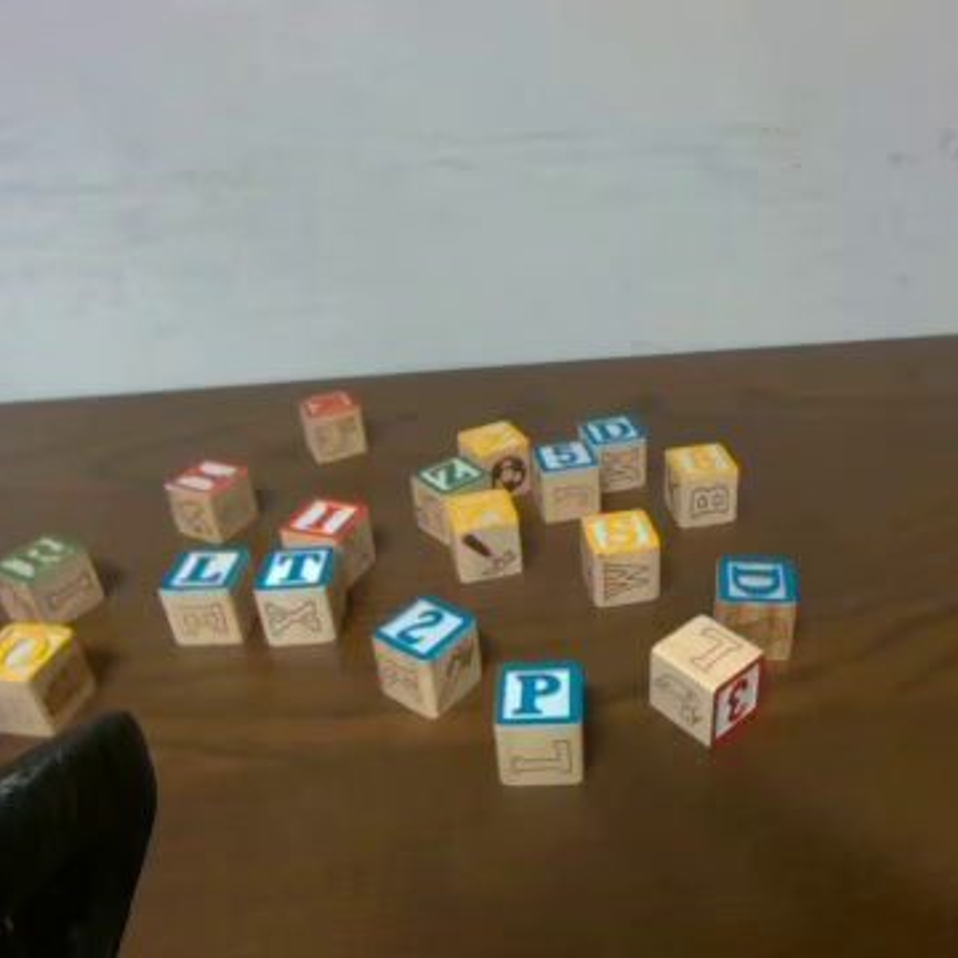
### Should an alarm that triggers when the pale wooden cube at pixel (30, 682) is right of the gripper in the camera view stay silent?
Yes

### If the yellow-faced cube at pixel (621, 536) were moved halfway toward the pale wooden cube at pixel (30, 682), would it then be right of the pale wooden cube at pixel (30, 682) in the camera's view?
Yes

